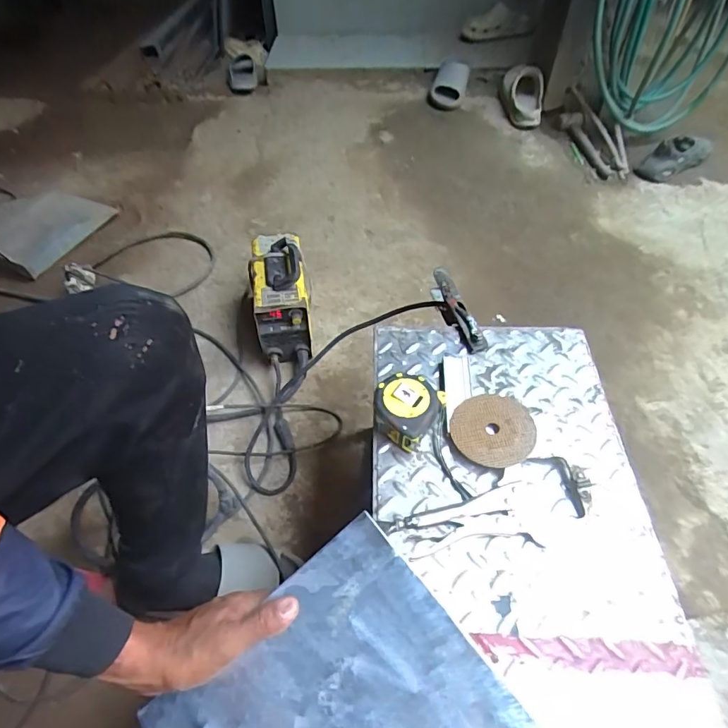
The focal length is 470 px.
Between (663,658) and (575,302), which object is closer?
(663,658)

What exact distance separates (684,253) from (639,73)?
750mm

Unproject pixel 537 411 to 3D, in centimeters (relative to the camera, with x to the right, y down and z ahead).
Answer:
(21.9, 6.0, 59.0)

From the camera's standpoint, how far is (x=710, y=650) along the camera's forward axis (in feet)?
2.279

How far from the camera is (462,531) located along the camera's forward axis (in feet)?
1.623

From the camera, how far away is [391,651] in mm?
392

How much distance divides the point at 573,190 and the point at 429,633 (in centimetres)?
138.6

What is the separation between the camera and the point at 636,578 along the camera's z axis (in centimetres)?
47.2

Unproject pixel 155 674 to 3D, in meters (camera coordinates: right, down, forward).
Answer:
(-0.167, 0.249, 0.376)

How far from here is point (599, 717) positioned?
0.403 metres

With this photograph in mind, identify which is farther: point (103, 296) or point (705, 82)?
point (705, 82)

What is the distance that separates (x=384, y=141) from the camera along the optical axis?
152.1 cm

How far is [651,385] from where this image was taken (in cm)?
98.2

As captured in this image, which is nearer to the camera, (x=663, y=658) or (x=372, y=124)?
(x=663, y=658)

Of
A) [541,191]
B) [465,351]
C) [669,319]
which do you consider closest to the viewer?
[465,351]

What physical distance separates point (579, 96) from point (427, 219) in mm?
790

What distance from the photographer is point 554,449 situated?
54.8 centimetres

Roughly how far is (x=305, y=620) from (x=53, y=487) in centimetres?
25.0

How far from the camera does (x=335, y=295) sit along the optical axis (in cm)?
111.9

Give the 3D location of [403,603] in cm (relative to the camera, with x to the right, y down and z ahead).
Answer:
(3.5, 20.8, 40.7)

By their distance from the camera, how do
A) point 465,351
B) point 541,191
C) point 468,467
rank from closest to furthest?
1. point 468,467
2. point 465,351
3. point 541,191

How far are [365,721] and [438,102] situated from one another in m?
1.855

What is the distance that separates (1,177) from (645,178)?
6.494 feet
